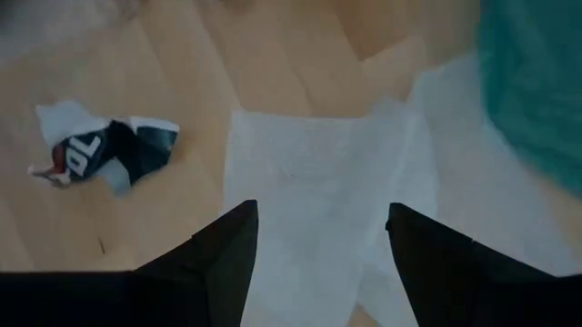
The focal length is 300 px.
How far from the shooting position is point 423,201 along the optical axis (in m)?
0.198

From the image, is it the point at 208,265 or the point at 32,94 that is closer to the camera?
the point at 208,265

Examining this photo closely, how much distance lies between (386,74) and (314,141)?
2.56 inches

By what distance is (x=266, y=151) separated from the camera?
21.0cm

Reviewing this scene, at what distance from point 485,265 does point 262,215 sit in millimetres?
164

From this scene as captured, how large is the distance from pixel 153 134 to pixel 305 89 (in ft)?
0.353

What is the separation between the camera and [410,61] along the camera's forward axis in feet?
0.639

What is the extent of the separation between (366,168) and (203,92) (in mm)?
128

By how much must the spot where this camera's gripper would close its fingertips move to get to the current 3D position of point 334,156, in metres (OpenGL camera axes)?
(0.017, 0.024, -0.095)

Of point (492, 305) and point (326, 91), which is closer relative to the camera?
point (492, 305)

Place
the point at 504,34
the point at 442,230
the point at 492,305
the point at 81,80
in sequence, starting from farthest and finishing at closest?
the point at 81,80, the point at 504,34, the point at 442,230, the point at 492,305

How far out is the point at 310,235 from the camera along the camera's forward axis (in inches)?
8.20

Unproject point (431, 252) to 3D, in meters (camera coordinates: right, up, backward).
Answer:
(0.036, -0.023, -0.076)

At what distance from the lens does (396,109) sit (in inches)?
7.77

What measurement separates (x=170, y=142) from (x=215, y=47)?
0.245 feet

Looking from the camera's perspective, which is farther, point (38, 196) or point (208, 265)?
point (38, 196)

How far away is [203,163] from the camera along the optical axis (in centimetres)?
21.6

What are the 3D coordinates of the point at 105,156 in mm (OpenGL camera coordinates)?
(-121, 5, -190)

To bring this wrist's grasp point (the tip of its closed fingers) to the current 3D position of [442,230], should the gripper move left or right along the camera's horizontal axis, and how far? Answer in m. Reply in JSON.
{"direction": "right", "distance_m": 0.030}

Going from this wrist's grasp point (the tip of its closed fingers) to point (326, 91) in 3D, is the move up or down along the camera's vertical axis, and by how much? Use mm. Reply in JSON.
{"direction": "up", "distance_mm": 69}

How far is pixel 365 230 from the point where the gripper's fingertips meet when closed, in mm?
105

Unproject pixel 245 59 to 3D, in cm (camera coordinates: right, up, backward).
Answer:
(-3.4, 7.5, -20.9)

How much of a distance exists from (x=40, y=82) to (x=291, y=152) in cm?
20.6

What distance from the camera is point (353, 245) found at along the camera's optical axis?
205 mm

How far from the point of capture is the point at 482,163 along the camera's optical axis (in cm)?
19.2

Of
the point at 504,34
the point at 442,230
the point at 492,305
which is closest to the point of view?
the point at 492,305

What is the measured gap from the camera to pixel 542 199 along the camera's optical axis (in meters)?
0.187
